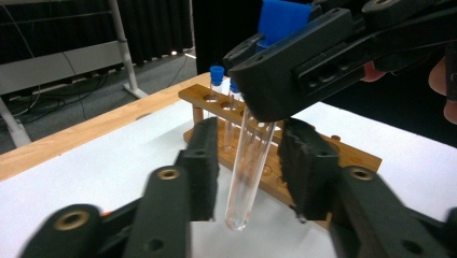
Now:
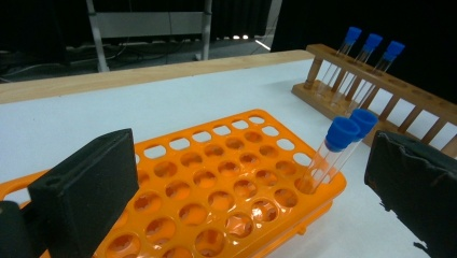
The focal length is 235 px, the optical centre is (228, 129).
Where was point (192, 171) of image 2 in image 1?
out of view
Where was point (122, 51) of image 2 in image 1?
[36, 101]
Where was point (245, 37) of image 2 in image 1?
[173, 53]
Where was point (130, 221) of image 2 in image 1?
out of view
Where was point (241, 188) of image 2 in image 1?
out of view
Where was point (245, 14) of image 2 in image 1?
[166, 31]
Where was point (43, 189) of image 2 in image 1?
on the gripper
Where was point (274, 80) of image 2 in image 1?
[166, 128]
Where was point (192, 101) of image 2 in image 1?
[51, 198]
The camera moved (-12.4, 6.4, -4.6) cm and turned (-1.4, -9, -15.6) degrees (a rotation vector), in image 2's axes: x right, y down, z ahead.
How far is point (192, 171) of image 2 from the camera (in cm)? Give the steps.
Match in image 1: out of view, so can't triangulate
Depth: about 18.5 cm
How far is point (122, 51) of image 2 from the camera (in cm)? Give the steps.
Match in image 1: (36, 101)
Lens distortion: small
With the camera's turn undone = (36, 101) rotated by (1.4, 9, 15.6) degrees = (103, 57)
Shift in x = 103 - 122 = -19 px
Pixels from centre = 103 - 228 = -125 px
Depth = (focal length * move right - pixels from centre * move ahead) / shift = (235 * (-12.4) - (-125) * (-4.6)) / (-19) = (-2914 - 575) / (-19) = -3489 / (-19) = 183.6 cm
